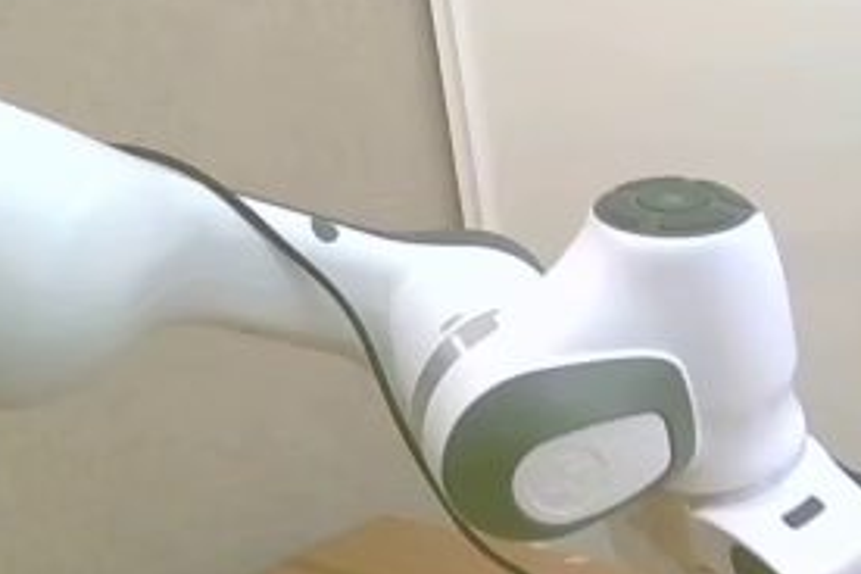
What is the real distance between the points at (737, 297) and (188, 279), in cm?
22.8
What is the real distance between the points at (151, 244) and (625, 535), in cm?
34.4
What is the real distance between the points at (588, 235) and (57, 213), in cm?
21.2
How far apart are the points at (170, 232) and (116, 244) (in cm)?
4.4
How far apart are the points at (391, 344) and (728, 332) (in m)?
0.163
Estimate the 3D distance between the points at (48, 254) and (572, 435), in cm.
20.6
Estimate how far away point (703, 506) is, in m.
0.564
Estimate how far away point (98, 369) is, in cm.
43.9
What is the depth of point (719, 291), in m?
0.505
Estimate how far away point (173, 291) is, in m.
0.495
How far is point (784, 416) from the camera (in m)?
0.557
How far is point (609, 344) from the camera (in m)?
0.504
